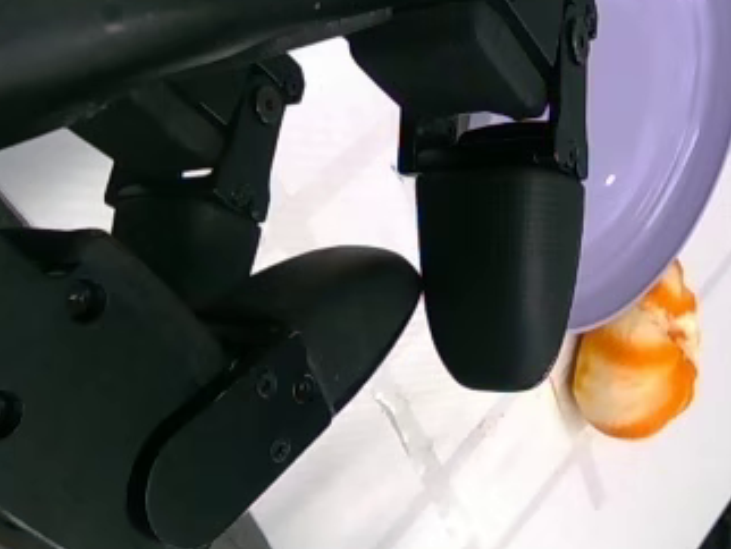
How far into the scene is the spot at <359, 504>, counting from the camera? 40.1 centimetres
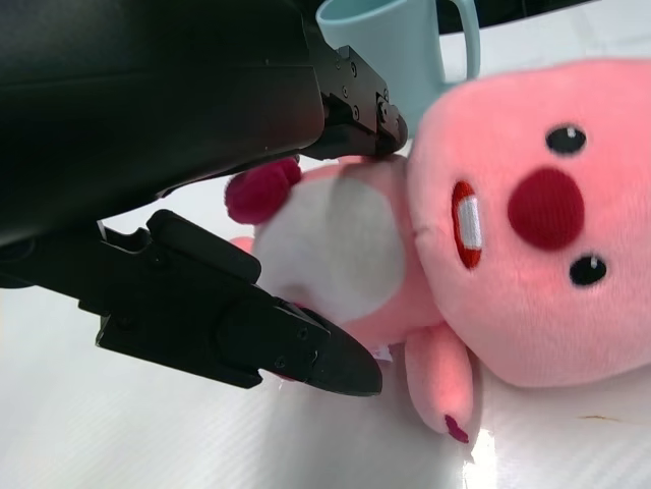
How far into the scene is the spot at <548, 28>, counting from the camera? 34.3 centimetres
